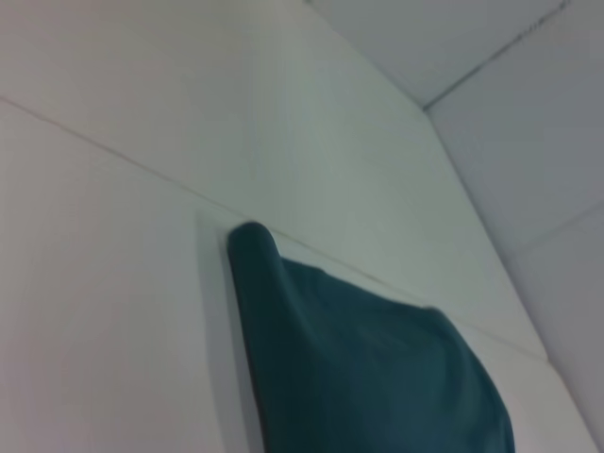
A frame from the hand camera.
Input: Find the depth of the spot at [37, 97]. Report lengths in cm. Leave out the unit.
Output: 34.1
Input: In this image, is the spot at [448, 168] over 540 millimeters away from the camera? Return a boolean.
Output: true
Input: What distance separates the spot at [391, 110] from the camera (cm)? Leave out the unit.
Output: 98.0
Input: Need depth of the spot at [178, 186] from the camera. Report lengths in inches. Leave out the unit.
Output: 15.6
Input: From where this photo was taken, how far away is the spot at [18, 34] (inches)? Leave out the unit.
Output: 14.2
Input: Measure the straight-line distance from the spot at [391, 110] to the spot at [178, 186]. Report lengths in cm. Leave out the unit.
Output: 65.5
